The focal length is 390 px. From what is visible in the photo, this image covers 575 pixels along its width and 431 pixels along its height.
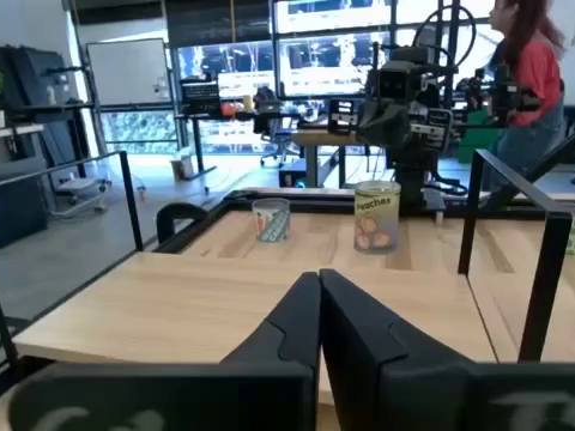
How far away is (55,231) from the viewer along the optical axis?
3.094 metres

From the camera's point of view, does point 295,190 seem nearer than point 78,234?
Yes

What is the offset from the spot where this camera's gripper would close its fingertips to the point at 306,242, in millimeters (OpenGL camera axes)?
(22, -24, -534)

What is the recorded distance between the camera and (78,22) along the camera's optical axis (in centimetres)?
407.9

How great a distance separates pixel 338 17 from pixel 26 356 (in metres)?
3.891

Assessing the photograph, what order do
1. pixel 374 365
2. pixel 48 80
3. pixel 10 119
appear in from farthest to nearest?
pixel 48 80 > pixel 10 119 > pixel 374 365

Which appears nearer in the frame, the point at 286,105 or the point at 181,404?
the point at 181,404

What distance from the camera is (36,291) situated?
215.5 centimetres

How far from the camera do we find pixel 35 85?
11.899ft

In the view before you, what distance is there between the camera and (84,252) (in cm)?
268.2

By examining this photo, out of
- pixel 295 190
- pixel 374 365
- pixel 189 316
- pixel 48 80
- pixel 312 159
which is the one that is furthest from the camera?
pixel 48 80

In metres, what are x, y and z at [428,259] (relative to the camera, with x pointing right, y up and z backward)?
(0.204, -0.064, -0.566)

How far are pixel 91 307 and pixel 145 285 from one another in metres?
0.059

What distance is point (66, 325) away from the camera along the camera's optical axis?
0.358 m

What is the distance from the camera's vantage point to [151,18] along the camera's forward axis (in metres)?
3.936

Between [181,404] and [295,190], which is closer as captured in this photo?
[181,404]

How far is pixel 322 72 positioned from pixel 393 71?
3466 millimetres

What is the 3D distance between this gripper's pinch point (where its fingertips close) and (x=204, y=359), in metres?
0.230

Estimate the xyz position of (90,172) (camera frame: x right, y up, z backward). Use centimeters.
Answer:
(-206.2, 44.4, -400.7)

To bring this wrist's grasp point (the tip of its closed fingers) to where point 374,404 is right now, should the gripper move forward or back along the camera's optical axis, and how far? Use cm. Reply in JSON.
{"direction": "back", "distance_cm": 4.7}

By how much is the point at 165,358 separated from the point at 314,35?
12.745 ft

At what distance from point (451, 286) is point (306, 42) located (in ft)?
12.374

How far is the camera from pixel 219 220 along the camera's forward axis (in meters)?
0.759

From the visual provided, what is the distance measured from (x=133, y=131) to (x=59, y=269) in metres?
2.255

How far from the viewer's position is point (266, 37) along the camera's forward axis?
149.56 inches

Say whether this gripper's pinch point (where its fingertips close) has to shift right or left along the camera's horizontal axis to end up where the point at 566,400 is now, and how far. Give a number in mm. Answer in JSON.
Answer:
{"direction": "right", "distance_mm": 18}

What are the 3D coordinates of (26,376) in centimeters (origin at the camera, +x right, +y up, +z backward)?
(-23.9, -14.8, -34.5)
